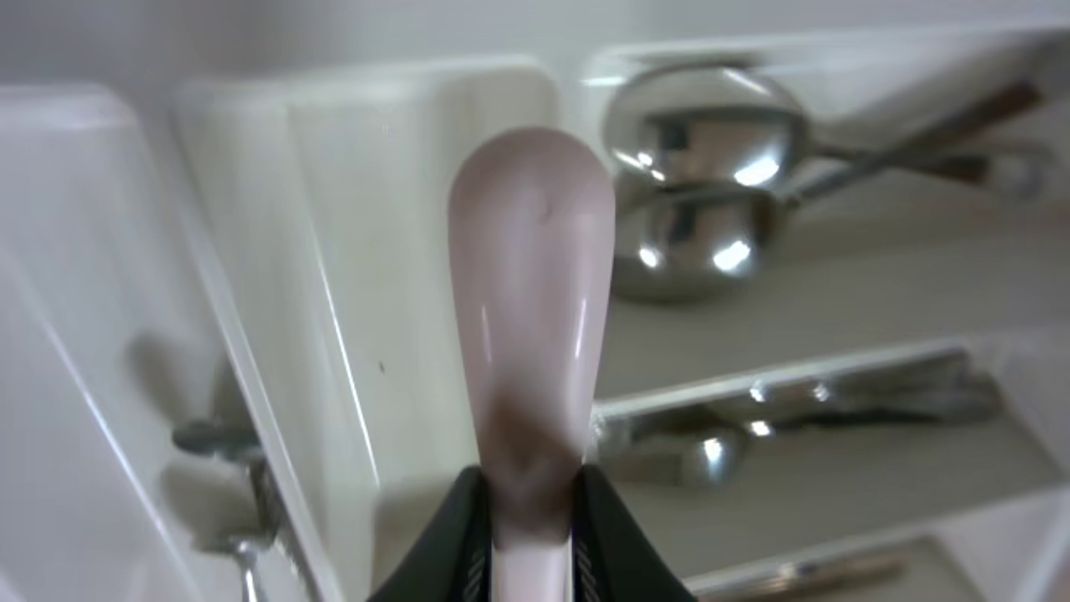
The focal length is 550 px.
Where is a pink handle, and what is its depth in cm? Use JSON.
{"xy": [532, 186], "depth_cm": 7.2}
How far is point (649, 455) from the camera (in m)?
0.23
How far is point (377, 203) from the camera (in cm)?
16.1
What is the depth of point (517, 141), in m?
0.07
